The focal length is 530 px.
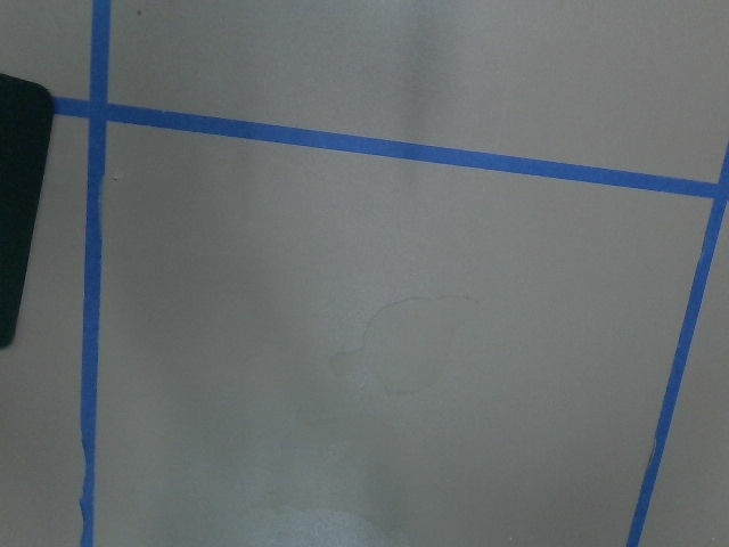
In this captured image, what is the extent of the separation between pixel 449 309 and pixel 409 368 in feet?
0.162

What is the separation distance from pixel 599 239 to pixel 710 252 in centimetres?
8.3

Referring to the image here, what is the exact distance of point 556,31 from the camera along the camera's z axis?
322 mm

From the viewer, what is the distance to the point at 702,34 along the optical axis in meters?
0.331

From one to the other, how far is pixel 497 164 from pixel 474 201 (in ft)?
0.089

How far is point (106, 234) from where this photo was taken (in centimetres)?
32.3

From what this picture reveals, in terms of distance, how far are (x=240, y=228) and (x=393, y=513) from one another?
0.767ft

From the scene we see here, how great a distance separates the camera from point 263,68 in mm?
312

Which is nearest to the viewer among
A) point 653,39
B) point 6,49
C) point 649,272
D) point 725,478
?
point 6,49

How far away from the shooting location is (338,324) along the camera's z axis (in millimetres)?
350

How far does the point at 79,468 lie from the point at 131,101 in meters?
0.243

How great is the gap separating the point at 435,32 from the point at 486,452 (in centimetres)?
28.8

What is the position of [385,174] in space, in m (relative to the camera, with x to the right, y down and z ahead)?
(0.013, -0.061, 0.332)

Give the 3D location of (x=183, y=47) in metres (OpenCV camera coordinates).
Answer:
(-0.105, -0.130, 0.305)

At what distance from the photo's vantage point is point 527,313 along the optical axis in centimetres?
36.2

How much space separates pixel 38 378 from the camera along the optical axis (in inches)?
13.28

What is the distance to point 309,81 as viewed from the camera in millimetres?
316

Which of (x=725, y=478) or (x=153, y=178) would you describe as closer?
(x=153, y=178)

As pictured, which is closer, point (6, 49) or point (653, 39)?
point (6, 49)

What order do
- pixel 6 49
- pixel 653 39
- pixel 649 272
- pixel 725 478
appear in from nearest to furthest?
pixel 6 49, pixel 653 39, pixel 649 272, pixel 725 478

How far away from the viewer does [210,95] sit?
312 mm

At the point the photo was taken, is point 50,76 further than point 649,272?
No

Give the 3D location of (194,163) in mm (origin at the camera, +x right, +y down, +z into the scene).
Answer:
(-104, -66, 319)
